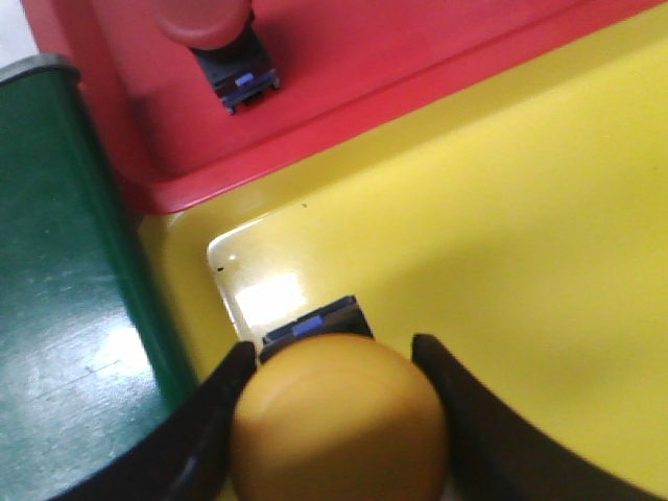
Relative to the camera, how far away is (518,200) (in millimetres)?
255

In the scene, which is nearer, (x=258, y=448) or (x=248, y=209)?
(x=258, y=448)

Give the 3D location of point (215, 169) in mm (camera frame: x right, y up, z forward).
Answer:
(-50, 30, 224)

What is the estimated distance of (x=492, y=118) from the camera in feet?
0.852

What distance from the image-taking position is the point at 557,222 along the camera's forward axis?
254 mm

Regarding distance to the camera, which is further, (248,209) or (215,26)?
(248,209)

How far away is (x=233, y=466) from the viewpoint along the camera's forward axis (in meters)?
0.083

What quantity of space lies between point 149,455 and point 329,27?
239 mm

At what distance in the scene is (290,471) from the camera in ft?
0.265

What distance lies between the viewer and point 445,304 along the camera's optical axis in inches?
9.81

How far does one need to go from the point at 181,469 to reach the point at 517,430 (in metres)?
0.047

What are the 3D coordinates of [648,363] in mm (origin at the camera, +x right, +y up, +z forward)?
(152, -60, 247)

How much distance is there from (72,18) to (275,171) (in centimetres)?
12.4

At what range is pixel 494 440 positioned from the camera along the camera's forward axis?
73mm

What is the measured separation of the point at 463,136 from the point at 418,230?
0.053 meters

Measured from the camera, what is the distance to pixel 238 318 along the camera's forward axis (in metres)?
0.245

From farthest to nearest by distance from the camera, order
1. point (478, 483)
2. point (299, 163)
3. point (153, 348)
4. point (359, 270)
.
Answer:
point (359, 270) > point (299, 163) > point (153, 348) > point (478, 483)

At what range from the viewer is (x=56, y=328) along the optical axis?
0.605 ft

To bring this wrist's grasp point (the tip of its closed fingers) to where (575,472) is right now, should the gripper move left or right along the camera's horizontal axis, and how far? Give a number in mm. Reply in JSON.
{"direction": "right", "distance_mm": 27}

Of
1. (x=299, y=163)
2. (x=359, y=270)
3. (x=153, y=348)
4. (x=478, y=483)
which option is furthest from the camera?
(x=359, y=270)

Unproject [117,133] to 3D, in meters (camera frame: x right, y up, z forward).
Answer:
(-0.095, 0.047, 0.231)

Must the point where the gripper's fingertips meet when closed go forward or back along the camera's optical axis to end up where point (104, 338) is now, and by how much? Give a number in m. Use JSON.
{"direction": "forward", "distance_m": 0.067}

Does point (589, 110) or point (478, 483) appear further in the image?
point (589, 110)

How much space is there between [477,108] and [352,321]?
169mm

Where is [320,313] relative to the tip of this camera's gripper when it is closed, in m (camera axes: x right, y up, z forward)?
(-0.005, 0.014, 0.009)

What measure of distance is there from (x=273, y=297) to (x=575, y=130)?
17.1 cm

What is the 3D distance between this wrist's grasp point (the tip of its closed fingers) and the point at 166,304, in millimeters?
104
